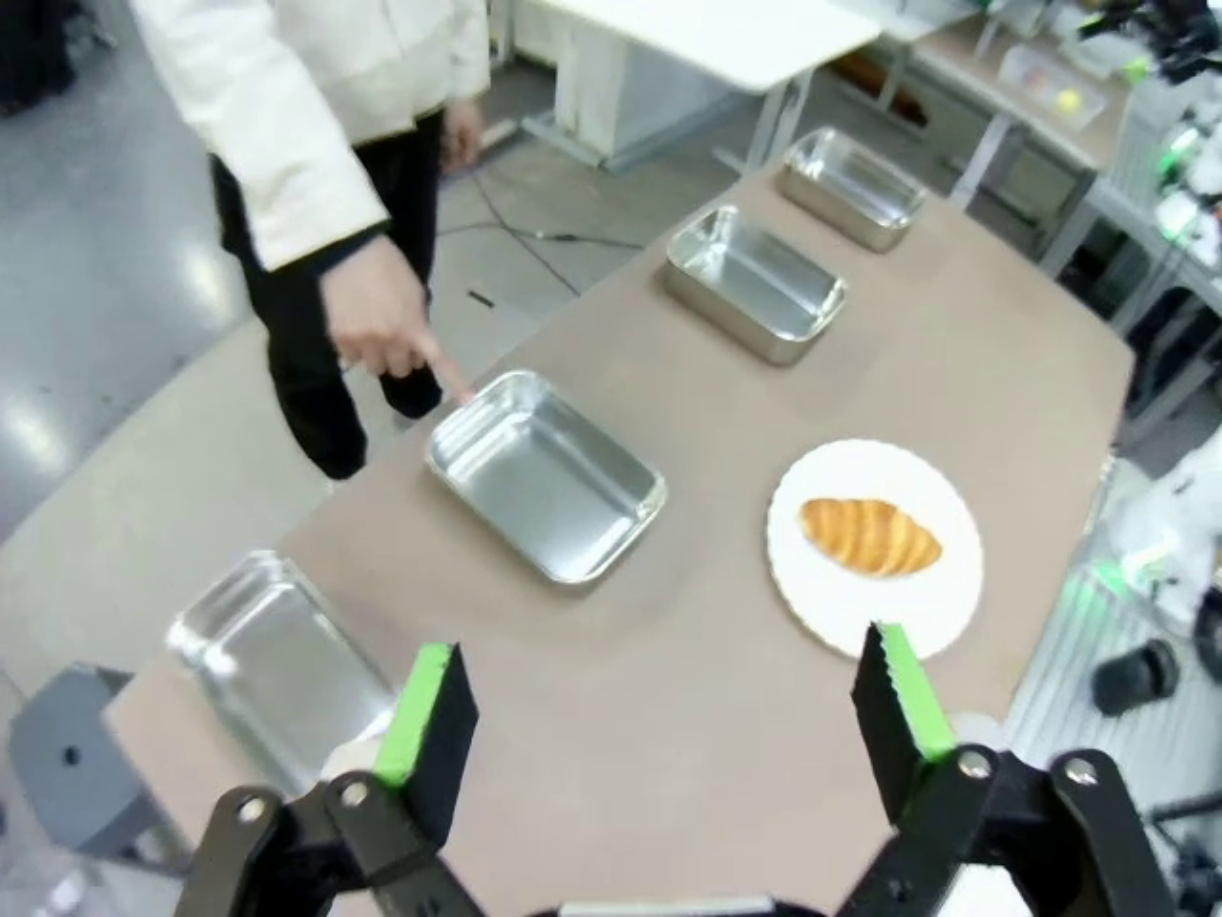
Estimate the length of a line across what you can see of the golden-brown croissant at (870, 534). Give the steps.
Physical size ≈ 6.7 cm
Endpoints: (870, 499), (870, 574)
Size in the image = 574 − 499 = 75 px
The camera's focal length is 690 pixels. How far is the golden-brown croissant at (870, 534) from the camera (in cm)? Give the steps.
Distance = focal length × physical size ÷ size in the image = 690 × 6.7 ÷ 75 = 61.6 cm
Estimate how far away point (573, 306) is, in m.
0.72
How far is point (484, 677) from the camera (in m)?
0.53
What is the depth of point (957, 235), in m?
0.88
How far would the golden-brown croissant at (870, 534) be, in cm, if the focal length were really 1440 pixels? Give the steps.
Distance = focal length × physical size ÷ size in the image = 1440 × 6.7 ÷ 75 = 128.6 cm
